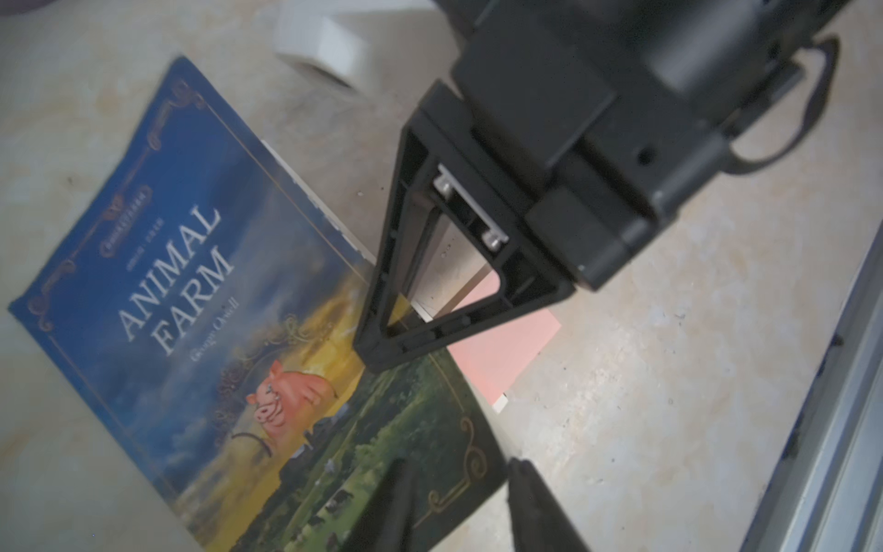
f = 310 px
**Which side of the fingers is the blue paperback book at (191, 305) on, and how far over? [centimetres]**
11 cm left

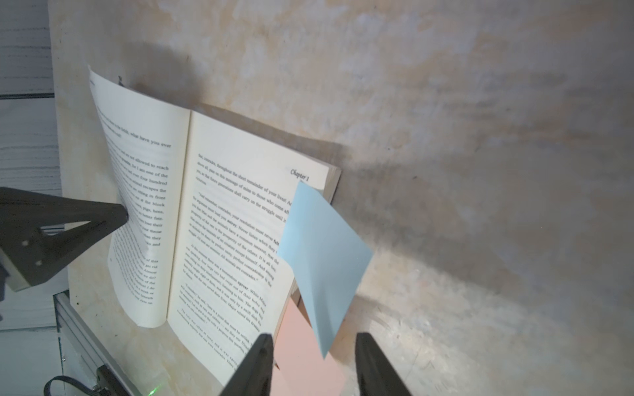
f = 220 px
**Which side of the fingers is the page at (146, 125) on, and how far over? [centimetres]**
13 cm left

